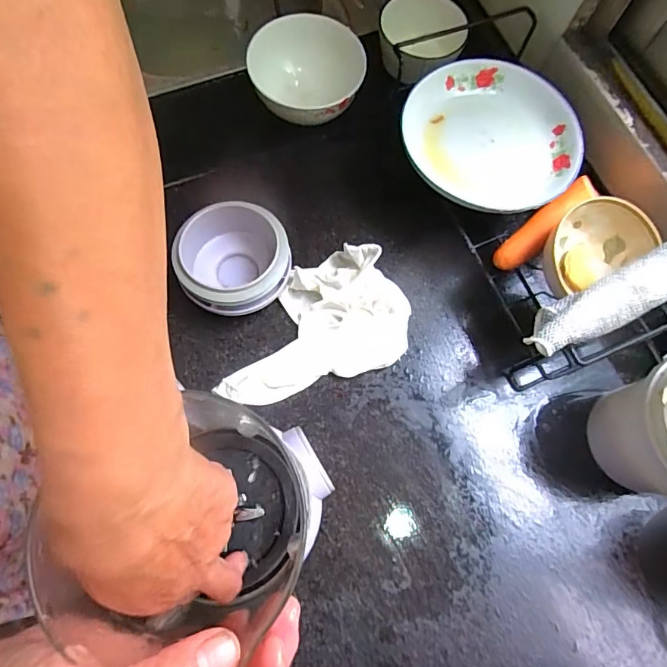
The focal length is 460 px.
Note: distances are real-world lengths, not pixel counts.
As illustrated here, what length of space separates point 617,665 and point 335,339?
0.390 meters

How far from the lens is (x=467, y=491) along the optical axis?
0.456 metres

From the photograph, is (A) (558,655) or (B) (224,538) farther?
(A) (558,655)

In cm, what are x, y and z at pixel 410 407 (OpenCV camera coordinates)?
(8.0, 7.7, 48.0)

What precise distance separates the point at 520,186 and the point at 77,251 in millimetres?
464

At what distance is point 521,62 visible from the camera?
20.09 inches

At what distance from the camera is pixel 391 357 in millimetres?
479

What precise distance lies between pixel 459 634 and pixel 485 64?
0.571 metres

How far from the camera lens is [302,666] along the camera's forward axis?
404mm

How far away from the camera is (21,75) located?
126 millimetres

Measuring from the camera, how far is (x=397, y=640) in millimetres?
418

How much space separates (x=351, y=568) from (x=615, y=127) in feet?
1.668

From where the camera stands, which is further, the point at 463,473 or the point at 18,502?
the point at 18,502

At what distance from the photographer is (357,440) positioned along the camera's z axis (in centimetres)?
46.8

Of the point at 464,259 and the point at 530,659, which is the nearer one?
the point at 530,659

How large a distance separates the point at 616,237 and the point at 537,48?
231 mm

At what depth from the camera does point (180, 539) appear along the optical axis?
211 mm

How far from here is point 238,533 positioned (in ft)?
1.061

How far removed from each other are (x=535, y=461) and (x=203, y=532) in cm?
36.2

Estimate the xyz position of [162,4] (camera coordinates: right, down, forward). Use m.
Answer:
(-0.281, -0.541, 0.767)

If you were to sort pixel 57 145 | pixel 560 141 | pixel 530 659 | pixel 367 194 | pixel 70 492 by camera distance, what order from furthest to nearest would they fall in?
pixel 367 194 > pixel 560 141 > pixel 530 659 > pixel 70 492 > pixel 57 145

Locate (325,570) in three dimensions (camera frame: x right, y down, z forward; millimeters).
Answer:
(-8, 220, 431)

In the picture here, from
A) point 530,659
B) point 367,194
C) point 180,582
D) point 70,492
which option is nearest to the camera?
point 70,492
